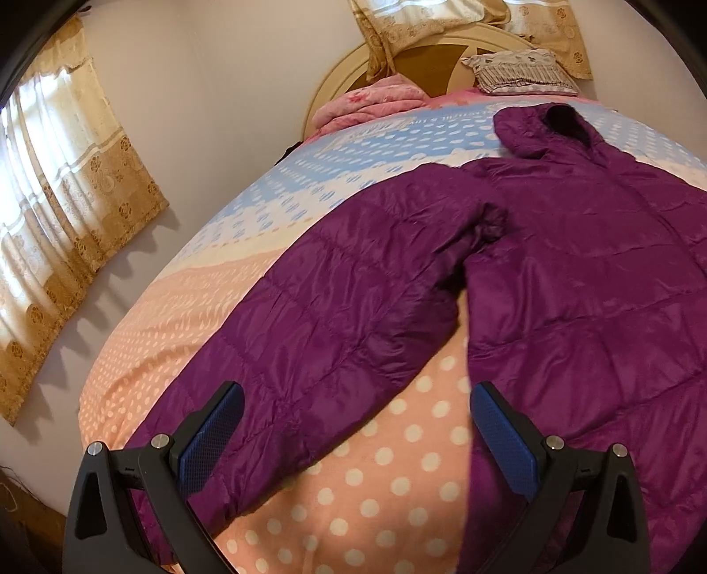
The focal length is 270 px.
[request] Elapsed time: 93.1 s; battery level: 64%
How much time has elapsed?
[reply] 93.1 s
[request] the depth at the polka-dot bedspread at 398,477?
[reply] 115 millimetres
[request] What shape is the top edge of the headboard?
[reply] A curved arch
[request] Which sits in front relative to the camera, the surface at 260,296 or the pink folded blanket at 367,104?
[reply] the surface at 260,296
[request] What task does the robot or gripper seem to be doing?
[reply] Folding a garment
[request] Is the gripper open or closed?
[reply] The gripper is open.
